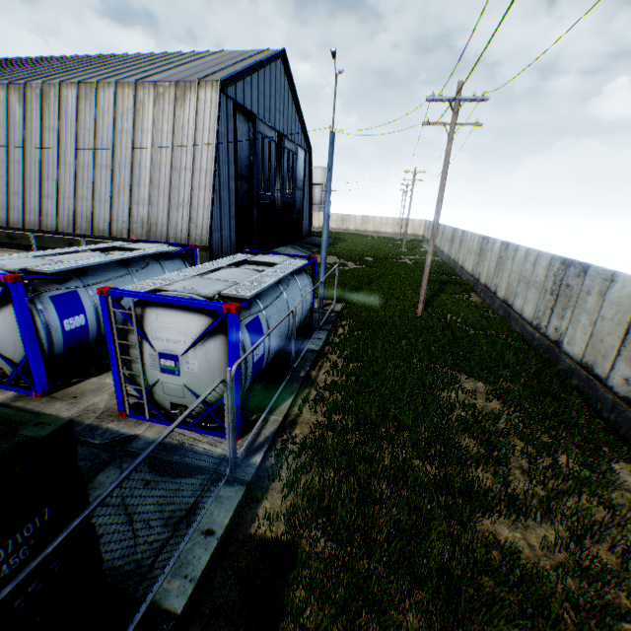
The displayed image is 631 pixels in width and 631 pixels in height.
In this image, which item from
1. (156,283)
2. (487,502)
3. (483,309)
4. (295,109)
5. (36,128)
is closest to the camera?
(487,502)

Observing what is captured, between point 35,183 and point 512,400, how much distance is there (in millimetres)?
30511

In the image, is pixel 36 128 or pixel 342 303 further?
pixel 36 128

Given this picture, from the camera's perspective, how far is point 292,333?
29.0 feet

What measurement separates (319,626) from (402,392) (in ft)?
19.1

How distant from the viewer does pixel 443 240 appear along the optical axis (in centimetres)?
3694

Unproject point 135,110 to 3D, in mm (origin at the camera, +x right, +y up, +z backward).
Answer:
(-11380, 12938, -19953)

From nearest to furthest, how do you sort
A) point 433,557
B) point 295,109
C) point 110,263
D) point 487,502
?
point 433,557, point 487,502, point 110,263, point 295,109

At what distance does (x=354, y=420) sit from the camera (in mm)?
7926

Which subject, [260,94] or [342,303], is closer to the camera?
[342,303]

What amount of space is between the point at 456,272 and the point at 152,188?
2435cm

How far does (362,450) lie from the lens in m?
6.50

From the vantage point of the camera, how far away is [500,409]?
8766mm

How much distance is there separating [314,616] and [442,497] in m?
3.07

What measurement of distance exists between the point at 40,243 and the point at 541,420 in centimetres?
3031

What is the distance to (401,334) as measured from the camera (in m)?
13.0

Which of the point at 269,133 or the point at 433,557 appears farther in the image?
the point at 269,133

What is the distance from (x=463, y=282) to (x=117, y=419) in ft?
75.1

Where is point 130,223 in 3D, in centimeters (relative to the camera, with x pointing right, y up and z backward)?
(-1214, 605, -2072)

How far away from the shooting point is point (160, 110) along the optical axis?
1961 centimetres

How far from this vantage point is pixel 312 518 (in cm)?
518

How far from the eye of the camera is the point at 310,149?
39812mm

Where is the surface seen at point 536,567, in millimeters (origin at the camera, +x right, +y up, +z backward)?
(3149, -3584, -4488)
